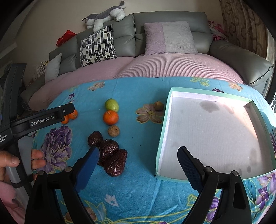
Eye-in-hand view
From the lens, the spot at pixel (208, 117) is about 21.5 centimeters away.
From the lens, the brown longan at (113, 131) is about 22.3 centimeters away.
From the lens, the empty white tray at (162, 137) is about 17.6 centimeters away.
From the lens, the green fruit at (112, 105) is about 27.9 centimeters away.
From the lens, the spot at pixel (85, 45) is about 76.7 centimeters away.
